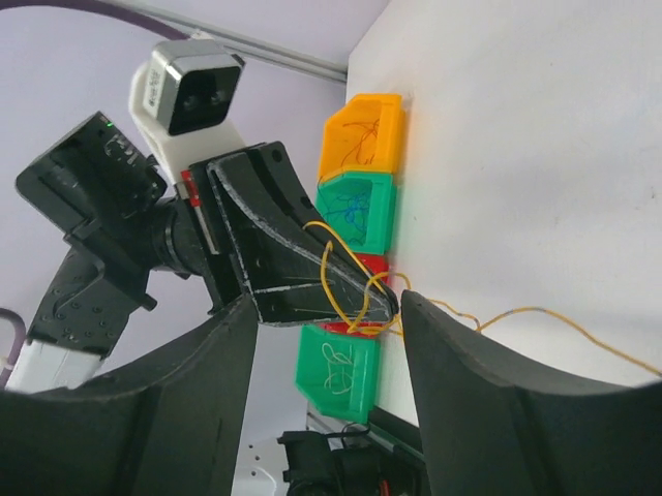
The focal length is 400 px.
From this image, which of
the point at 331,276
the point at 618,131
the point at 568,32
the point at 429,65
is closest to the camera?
the point at 331,276

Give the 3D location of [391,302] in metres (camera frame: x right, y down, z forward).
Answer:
(0.031, 0.025, 0.208)

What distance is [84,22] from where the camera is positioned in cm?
77.1

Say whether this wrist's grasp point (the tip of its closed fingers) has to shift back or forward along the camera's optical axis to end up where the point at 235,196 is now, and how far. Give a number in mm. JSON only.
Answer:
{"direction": "forward", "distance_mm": 62}

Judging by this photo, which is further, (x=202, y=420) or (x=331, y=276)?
(x=331, y=276)

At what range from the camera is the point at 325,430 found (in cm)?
76.0

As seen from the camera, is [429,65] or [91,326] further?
[429,65]

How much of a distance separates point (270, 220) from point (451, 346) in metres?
0.143

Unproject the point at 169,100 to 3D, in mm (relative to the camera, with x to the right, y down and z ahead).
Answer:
(-80, -75, 198)

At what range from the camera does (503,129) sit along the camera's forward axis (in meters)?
0.426

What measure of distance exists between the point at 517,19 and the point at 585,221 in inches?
9.69

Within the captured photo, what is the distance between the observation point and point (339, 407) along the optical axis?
608 millimetres

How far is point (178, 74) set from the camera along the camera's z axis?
189 millimetres

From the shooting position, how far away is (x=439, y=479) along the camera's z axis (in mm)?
100

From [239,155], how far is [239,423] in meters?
0.146

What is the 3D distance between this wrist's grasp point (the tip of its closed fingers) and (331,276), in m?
0.064

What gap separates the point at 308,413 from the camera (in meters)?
0.858

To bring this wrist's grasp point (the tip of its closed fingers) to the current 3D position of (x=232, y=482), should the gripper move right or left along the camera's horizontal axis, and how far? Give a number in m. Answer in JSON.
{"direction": "left", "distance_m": 0.026}

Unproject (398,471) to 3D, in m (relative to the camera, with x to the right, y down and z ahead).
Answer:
(0.084, 0.274, 0.503)

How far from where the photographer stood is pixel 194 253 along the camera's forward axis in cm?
24.0

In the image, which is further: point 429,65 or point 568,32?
point 429,65

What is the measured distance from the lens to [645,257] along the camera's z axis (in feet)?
0.916

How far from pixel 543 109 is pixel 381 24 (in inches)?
19.60

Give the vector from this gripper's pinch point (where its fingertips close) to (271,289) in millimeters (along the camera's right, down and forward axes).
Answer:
(-34, 3, 85)

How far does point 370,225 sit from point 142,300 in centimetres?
36.6

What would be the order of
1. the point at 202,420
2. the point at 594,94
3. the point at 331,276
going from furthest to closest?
the point at 594,94
the point at 331,276
the point at 202,420

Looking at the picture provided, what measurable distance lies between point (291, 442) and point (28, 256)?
1.853 feet
